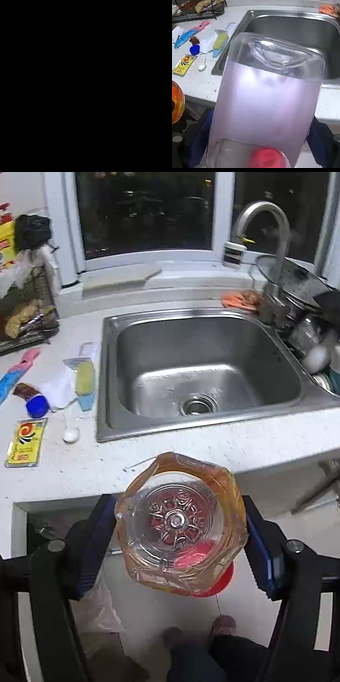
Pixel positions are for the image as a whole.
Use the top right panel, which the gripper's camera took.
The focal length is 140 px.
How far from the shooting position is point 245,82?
0.087 meters

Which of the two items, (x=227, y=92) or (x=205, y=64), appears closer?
(x=227, y=92)

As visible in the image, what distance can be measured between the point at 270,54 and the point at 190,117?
827 millimetres

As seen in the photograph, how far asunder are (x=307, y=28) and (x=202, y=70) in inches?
19.33

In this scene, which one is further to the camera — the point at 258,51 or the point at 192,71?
the point at 192,71

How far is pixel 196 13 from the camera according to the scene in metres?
0.634

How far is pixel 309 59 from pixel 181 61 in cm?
50.1

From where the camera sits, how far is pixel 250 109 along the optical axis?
87 mm

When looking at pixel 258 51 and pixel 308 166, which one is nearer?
pixel 258 51

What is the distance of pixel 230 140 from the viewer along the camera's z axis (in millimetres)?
88

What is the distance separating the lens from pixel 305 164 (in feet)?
2.808

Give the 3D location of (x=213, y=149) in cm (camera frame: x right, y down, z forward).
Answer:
(-2.9, 4.6, 8.8)

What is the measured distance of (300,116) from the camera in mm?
89

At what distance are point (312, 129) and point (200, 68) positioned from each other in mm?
416

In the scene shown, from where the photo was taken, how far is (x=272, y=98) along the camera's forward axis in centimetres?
8.7

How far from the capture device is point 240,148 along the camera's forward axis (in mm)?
87

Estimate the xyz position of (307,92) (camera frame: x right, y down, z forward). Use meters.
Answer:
(0.034, 0.006, 0.090)
